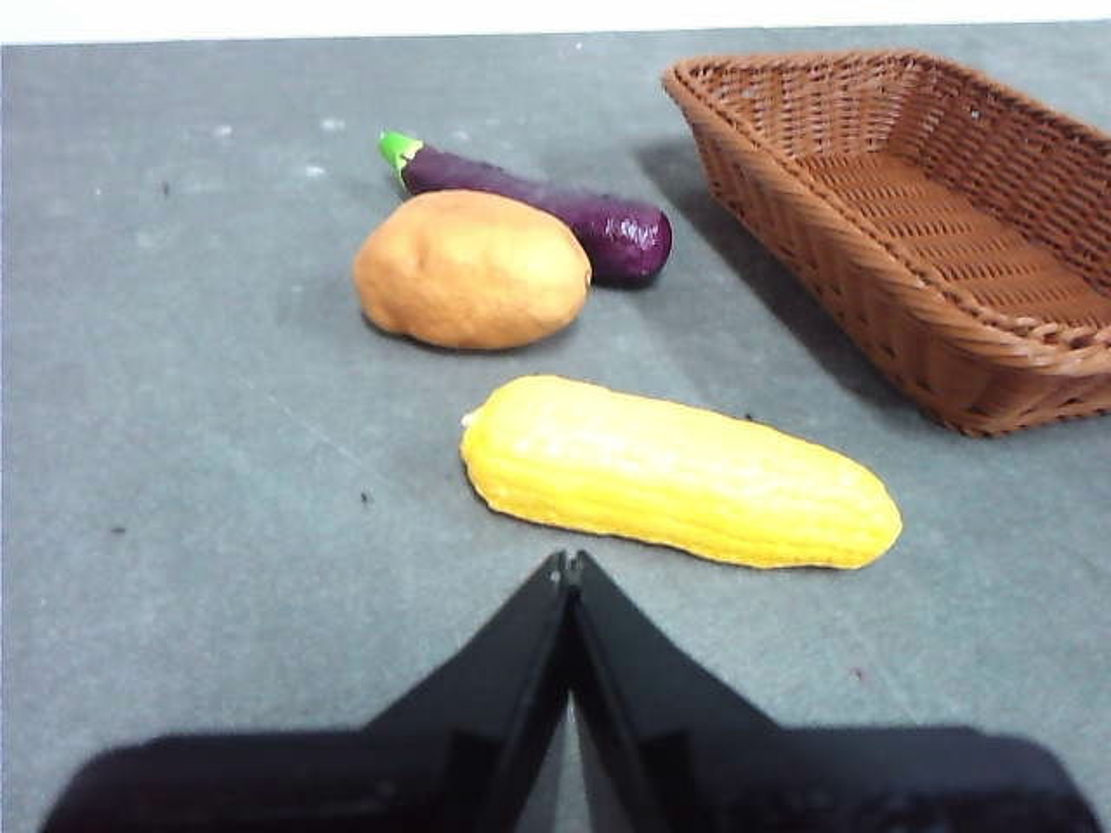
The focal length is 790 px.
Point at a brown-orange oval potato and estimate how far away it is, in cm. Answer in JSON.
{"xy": [473, 269], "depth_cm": 28.8}
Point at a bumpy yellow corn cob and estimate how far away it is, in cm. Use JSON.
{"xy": [561, 452], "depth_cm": 22.9}
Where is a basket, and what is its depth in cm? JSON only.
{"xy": [931, 200], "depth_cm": 44.8}
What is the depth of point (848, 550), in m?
0.23
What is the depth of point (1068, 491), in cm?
28.3
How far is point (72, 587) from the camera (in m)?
0.23
